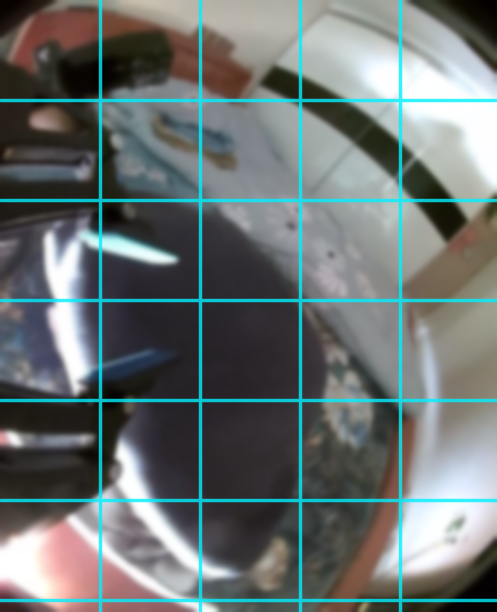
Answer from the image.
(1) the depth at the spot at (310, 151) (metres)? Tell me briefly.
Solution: Somewhere near 1.6 m.
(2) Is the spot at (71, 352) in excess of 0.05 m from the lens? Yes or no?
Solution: yes
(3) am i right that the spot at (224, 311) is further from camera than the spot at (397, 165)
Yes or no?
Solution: no
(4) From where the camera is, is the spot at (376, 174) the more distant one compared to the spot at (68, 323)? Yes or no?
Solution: yes
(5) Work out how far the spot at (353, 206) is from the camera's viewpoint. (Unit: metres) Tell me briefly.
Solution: Approximately 1.6 m.
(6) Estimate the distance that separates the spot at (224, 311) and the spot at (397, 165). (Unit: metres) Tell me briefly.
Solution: Estimated: 1.9 m.
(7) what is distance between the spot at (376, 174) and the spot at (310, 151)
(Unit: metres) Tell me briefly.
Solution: About 0.6 m, straight-line.
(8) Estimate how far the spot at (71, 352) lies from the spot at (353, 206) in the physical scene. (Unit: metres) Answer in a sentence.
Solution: It comes to 1.9 m.
